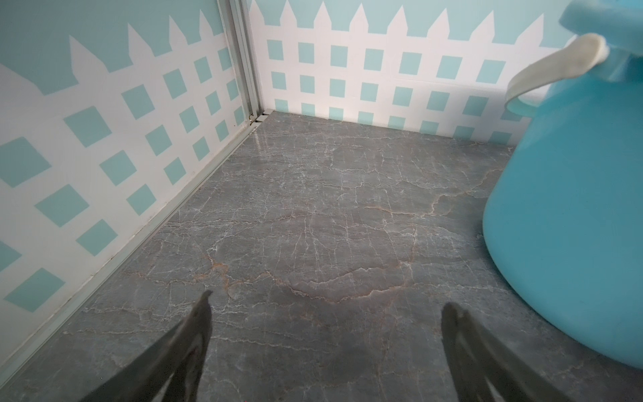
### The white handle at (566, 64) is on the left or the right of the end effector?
Going by the photo, right.

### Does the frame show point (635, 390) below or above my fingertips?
In the frame, point (635, 390) is below the fingertips.

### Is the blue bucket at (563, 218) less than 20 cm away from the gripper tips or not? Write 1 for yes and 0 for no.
1

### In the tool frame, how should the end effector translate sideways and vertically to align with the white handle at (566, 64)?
Shift 13.0 cm to the right and 9.2 cm up.

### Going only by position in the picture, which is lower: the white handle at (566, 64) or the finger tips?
In the picture, the finger tips appear lower than the white handle at (566, 64).

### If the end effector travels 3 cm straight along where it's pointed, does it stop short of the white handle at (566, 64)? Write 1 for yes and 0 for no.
1

